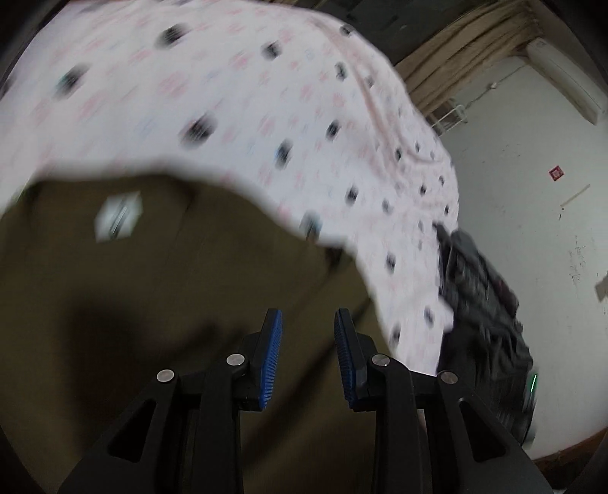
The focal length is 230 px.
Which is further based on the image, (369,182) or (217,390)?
(369,182)

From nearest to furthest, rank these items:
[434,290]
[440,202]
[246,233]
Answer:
1. [246,233]
2. [434,290]
3. [440,202]

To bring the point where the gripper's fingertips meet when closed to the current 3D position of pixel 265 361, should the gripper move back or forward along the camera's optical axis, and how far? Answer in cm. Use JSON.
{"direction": "back", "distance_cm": 5.2}

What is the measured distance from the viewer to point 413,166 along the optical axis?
0.552 meters

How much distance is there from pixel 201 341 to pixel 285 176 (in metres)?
0.227

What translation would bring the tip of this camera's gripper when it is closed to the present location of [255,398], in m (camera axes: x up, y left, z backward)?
(-0.011, 0.015, 0.067)

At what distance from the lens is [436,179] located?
64.0cm

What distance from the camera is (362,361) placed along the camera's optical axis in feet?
0.254

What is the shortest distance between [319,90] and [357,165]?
0.532 ft

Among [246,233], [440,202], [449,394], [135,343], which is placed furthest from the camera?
[440,202]

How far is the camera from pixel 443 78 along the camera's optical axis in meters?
1.132

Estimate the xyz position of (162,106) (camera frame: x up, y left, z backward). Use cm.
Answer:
(15.1, 14.5, -16.7)

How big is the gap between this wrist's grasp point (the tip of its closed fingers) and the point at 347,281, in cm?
14.1

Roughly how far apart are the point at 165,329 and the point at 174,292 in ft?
0.106

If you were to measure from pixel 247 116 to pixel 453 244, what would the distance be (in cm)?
60.0

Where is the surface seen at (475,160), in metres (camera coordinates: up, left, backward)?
(0.814, -1.470, -1.469)

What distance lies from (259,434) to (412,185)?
0.621 meters

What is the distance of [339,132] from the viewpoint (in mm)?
354

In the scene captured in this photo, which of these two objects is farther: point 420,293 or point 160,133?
point 420,293

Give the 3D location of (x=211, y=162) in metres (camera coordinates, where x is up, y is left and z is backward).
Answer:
(0.100, 0.101, -0.222)

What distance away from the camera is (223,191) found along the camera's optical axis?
21.3 centimetres

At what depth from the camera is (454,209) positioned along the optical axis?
2.347 feet

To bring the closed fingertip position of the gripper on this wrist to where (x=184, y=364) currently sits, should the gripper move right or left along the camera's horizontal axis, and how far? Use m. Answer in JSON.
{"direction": "left", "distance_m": 0.097}

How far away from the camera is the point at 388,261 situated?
392 millimetres

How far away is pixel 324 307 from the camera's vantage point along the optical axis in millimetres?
230

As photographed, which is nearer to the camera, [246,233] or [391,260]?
[246,233]

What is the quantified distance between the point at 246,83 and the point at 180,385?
11.72 inches
